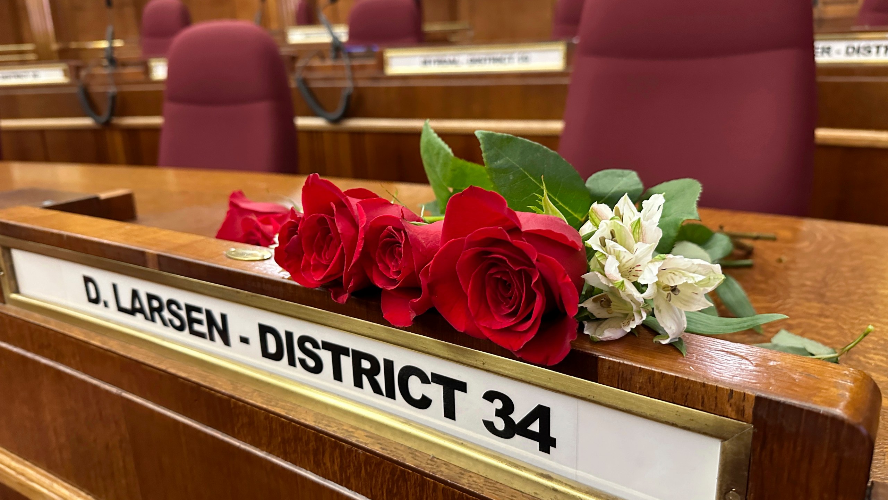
Query: Determine whether the green rose leaf seen at column 528, row 173 is narrower than 1.7 cm.
Result: No.
Query: Tell me the distance from the camera to the desk nameplate holder seen at column 477, row 58. (Unit: cm)
Result: 220.1 cm.
Query: How far back from the lens is the bouquet of flowers seen at column 519, row 251 (cm)?
Result: 44.0 cm.
Query: is the red rose seen at column 509, row 276 over 4 cm wide
Result: Yes.
Query: Which is the more distant of the red rose seen at column 509, row 276 and the green rose leaf seen at column 528, row 173?
Result: The green rose leaf.
